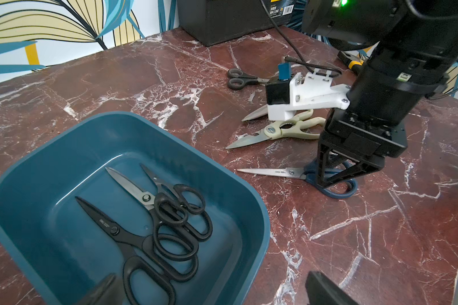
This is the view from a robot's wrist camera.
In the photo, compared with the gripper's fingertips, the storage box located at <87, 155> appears higher.
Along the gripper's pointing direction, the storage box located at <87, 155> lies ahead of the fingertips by 0.17 meters.
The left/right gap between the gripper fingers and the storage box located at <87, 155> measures 0.16 meters left.
